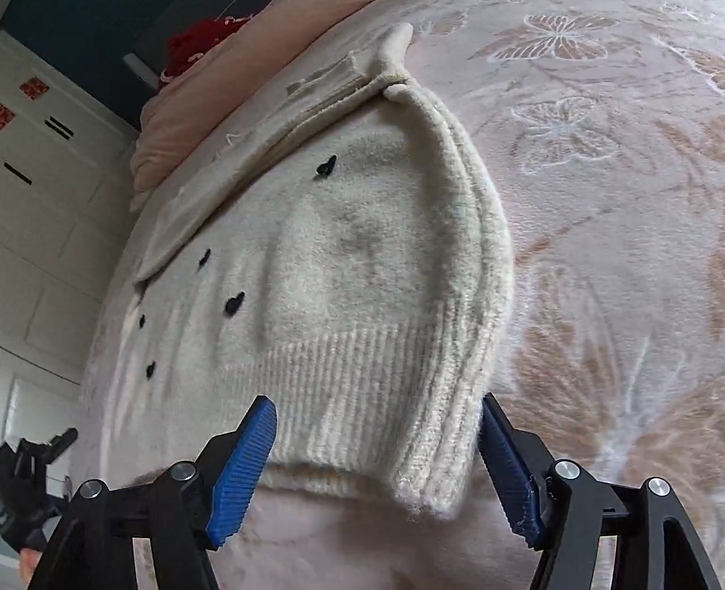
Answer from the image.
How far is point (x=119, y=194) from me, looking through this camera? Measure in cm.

About 148.3 centimetres.

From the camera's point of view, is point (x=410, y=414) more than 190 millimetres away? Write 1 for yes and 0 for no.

0

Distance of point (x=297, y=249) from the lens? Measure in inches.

The depth is 8.4 inches.

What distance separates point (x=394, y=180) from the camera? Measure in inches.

Close to 7.3 inches.

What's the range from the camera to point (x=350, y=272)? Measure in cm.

17.1 centimetres, roughly.

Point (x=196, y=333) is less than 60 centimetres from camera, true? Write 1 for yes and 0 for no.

1

